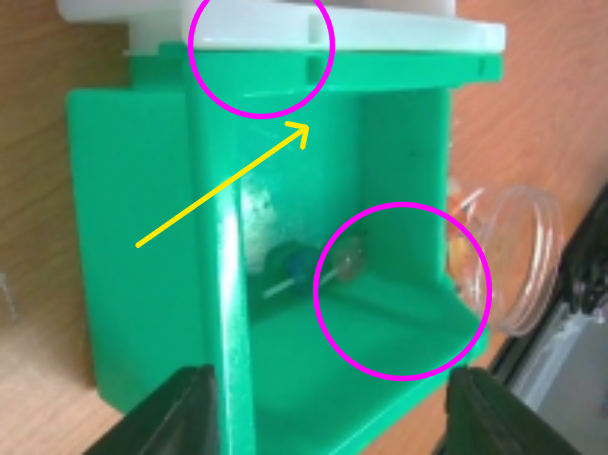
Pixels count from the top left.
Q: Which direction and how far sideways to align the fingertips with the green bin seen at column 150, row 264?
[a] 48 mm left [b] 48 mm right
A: a
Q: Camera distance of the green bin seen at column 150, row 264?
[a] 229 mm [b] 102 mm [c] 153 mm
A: c
